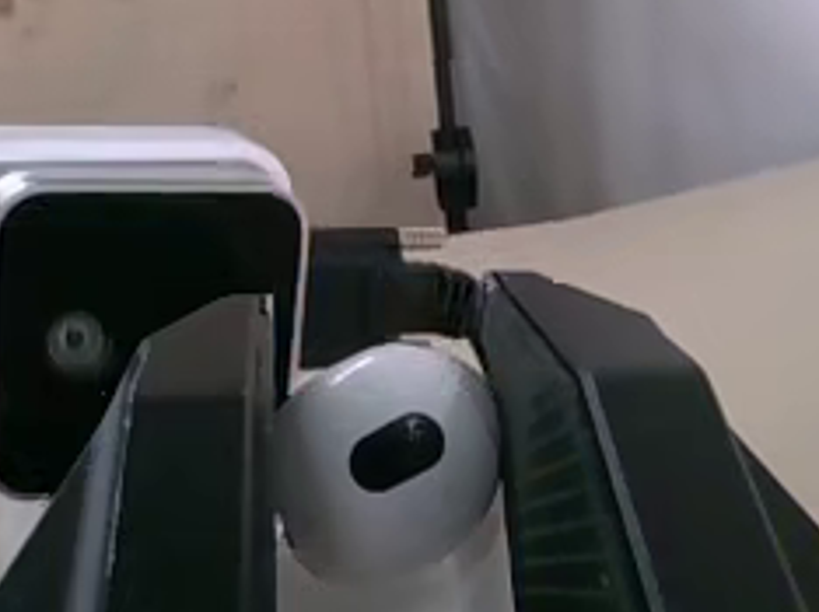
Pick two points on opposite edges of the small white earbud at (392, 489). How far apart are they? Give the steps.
Actual size ≈ 1.5 cm
Opposite edges: (360, 356), (412, 566)
Size in the image = √((412 − 360)² + (566 − 356)²) = 216 px
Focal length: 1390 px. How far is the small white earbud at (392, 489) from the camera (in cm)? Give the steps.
Distance = focal length × actual size / size in the image = 1390 × 1.5 / 216 = 9.7 cm
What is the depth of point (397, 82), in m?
1.14
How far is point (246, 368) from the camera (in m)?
0.08
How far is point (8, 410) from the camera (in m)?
0.17
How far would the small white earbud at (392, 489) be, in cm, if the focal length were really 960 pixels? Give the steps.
Distance = focal length × actual size / size in the image = 960 × 1.5 / 216 = 6.7 cm
